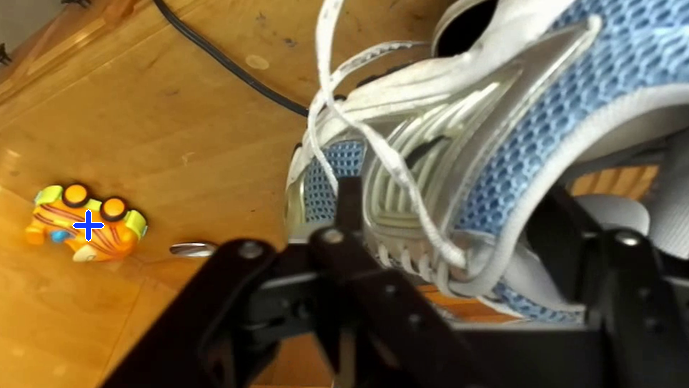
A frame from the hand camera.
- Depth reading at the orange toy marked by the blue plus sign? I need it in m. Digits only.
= 0.595
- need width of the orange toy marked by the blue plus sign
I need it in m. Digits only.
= 0.076
